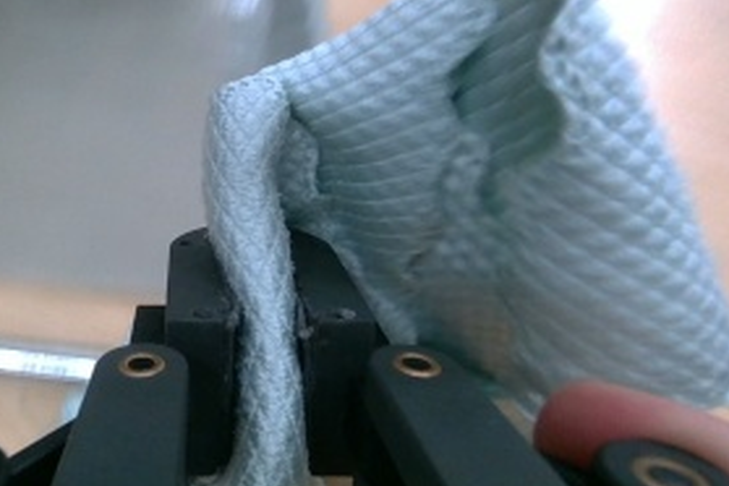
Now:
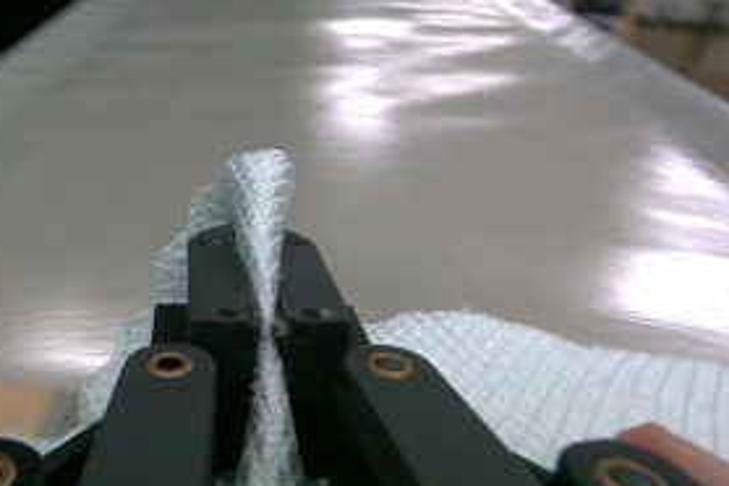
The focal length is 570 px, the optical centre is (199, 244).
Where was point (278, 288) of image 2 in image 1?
on the gripper
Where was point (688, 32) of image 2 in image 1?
out of view
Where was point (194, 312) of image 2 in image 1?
on the gripper
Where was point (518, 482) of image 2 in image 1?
on the gripper
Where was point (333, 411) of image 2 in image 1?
on the gripper
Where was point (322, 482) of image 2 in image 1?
on the gripper
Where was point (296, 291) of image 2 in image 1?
on the gripper
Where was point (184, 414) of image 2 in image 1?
on the gripper
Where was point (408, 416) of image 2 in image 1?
on the gripper
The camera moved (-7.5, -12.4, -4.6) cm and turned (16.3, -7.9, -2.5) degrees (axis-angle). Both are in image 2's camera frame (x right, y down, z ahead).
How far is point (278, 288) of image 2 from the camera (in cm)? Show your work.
In image 1: it moves with the camera, so can't triangulate
Depth ~ 8.7 cm
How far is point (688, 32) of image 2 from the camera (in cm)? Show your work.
In image 1: out of view, so can't triangulate
Depth ~ 120.7 cm
